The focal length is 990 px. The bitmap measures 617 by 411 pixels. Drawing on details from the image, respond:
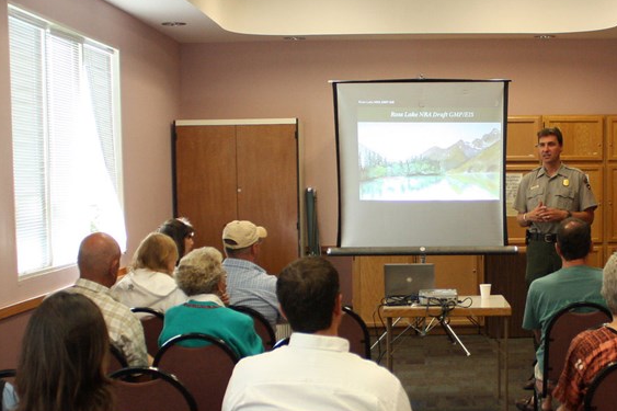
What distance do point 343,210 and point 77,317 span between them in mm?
6190

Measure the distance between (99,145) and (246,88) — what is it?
2.68 meters

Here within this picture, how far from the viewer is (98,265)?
440 cm

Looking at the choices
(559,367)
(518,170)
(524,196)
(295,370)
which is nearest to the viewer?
(295,370)

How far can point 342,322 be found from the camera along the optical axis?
506cm

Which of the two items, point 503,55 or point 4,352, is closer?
point 4,352

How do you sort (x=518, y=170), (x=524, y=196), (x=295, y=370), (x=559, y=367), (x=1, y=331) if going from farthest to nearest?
(x=518, y=170)
(x=524, y=196)
(x=1, y=331)
(x=559, y=367)
(x=295, y=370)

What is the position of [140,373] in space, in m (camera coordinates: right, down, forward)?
(-0.56, 0.57, 3.42)

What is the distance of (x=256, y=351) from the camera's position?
4.40 m

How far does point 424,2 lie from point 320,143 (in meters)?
1.78

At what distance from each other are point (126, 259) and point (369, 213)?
6.79 ft

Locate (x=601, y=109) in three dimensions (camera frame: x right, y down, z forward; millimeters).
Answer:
(3014, -1003, 9993)

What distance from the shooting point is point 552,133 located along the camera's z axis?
715 cm

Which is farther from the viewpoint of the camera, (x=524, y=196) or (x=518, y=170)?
(x=518, y=170)

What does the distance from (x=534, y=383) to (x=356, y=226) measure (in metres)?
3.32

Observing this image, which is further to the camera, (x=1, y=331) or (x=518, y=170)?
(x=518, y=170)

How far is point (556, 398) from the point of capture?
148 inches

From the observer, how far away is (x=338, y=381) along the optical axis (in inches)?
107

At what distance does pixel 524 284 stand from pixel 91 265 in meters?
5.69

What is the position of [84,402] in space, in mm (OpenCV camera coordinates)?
(-484, 434, 2213)

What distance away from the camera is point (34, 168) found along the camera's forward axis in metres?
6.79

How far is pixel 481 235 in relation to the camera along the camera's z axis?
26.4 feet

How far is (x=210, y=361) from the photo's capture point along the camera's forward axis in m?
4.01
